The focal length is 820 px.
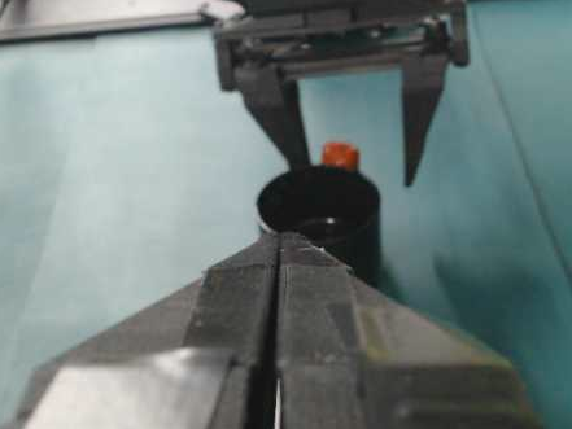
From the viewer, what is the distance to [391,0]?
1.362 feet

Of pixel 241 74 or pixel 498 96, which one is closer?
pixel 241 74

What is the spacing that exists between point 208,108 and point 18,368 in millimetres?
297

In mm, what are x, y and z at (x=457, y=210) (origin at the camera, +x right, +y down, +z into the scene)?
(117, -3, 555)

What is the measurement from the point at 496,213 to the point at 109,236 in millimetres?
267

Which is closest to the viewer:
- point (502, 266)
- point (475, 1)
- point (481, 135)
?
point (502, 266)

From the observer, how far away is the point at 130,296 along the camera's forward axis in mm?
521

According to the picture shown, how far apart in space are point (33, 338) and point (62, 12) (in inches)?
19.38

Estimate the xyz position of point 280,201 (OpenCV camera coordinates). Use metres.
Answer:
(-0.003, -0.007, 0.452)

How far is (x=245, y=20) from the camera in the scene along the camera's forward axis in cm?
44.2

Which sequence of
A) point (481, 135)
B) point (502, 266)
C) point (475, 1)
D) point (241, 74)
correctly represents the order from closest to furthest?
point (241, 74), point (502, 266), point (481, 135), point (475, 1)

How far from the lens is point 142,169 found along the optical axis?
2.083ft

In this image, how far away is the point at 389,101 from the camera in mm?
677

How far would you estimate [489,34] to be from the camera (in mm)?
755

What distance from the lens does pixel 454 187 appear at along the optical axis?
0.576 metres

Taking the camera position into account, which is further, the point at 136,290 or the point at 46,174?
the point at 46,174

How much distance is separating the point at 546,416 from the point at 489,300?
0.091m

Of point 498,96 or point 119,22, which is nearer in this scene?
point 498,96

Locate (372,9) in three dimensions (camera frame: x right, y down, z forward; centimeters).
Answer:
(4.4, -10.4, 41.6)

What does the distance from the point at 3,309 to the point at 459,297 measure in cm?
28.9

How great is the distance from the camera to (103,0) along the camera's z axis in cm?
89.9

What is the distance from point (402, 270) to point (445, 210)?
67mm

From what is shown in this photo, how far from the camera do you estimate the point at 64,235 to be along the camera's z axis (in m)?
0.580
